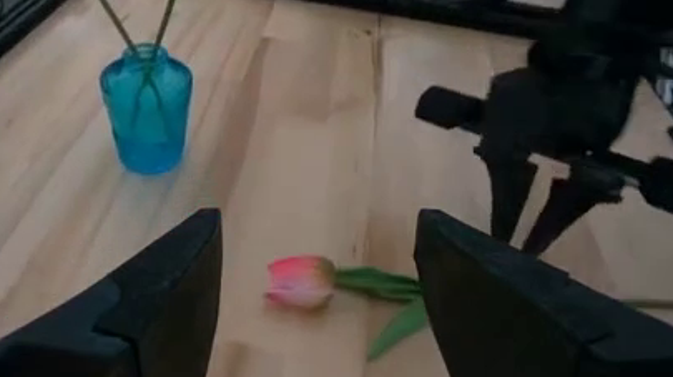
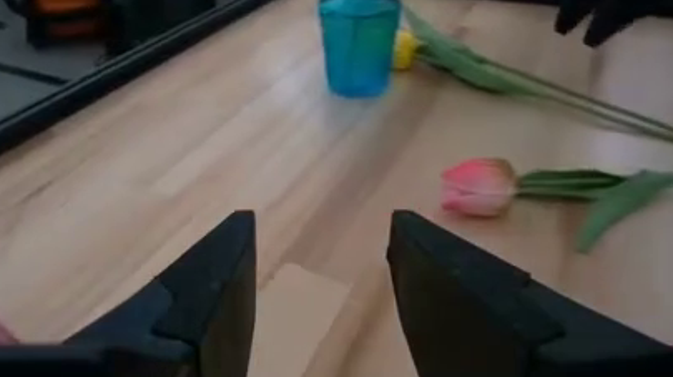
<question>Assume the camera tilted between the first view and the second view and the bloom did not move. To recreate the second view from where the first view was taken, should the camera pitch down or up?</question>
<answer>down</answer>
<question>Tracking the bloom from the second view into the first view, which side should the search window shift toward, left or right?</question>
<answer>left</answer>
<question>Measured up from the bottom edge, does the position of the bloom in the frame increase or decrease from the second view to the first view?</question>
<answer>decrease</answer>
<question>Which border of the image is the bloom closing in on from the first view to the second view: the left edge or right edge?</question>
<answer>right edge</answer>
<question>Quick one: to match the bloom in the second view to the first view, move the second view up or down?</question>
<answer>down</answer>
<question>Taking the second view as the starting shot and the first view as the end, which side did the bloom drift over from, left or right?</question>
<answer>right</answer>
